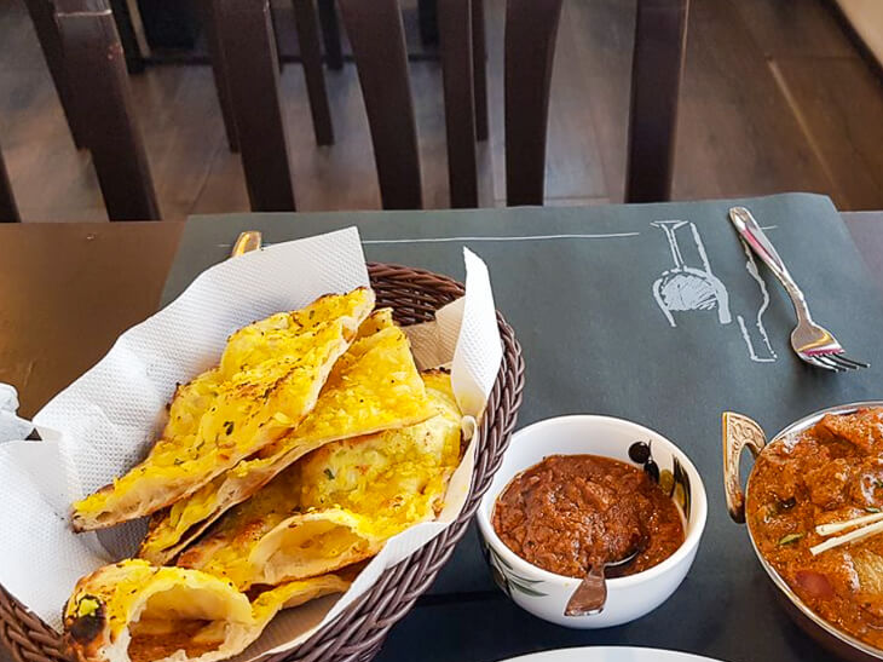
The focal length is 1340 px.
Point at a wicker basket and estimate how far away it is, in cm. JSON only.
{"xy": [327, 648], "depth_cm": 52.5}
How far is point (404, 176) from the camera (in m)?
1.00
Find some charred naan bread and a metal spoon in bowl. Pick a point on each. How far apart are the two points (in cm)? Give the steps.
Charred naan bread: at (235, 407), depth ≈ 60.0 cm
Metal spoon in bowl: at (598, 583), depth ≈ 57.8 cm
Difference across the image ≈ 17.9 cm
Depth difference = 60.0 − 57.8 = 2.2 cm
Distance = √(difference across the image² + depth difference²) = √(17.9² + 2.2²) = 18.0 cm
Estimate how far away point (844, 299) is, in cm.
81.4
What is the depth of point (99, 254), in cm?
84.3
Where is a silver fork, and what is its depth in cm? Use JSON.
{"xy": [807, 326], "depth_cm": 78.1}
